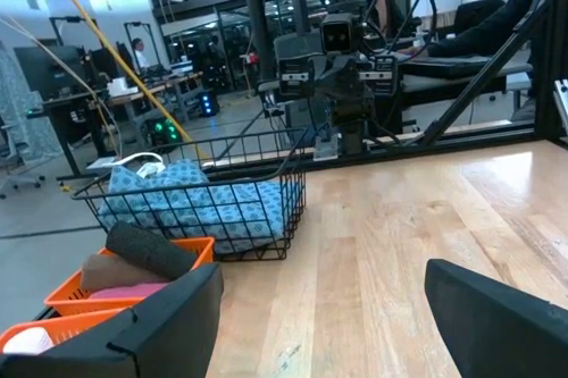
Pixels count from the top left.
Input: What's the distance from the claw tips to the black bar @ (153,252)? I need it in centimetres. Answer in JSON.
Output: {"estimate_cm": 34}
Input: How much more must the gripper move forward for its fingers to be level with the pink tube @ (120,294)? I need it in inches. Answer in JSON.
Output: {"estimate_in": 9}
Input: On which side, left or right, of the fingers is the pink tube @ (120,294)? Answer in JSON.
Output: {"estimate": "left"}
